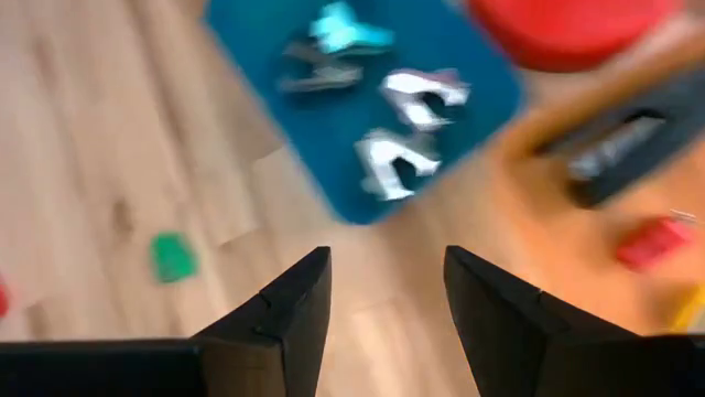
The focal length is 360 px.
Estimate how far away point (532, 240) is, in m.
0.242
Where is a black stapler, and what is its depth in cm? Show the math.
Location: (632, 138)
Edges: (618, 106), (652, 170)
Size in pixels = √((652 − 618)² + (170 − 106)²) = 72 px
Real size ≈ 4.2 cm
Depth = focal length × real size ÷ size in pixels = 360 × 4.2 ÷ 72 = 21.0 cm
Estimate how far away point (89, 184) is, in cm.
31.3
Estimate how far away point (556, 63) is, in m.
0.242
